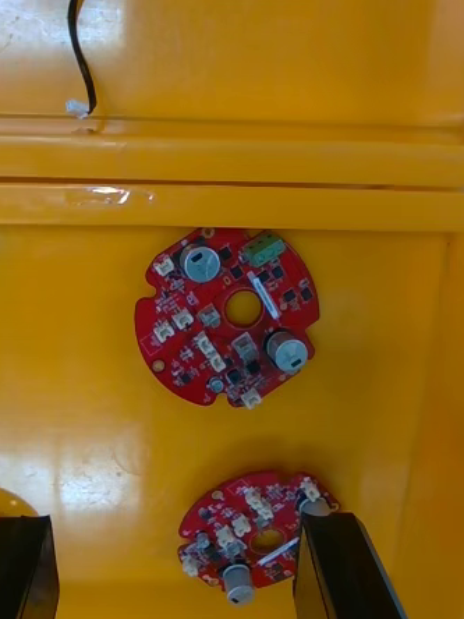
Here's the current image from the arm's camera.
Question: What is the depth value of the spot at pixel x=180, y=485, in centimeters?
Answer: Seen from the camera, the spot at pixel x=180, y=485 lies at a depth of 31.1 cm.

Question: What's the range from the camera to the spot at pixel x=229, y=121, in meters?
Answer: From where the picture was taken, the spot at pixel x=229, y=121 is about 0.246 m away.

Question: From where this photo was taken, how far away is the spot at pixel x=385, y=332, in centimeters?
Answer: The estimated depth of the spot at pixel x=385, y=332 from the camera is 29.2 cm.

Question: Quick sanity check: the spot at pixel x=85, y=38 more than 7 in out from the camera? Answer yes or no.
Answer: yes

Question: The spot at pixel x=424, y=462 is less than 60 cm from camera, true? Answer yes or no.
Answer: yes

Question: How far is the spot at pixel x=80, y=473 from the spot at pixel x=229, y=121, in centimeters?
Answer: Measured in 3D, the distance from the spot at pixel x=80, y=473 to the spot at pixel x=229, y=121 is 20.2 cm.

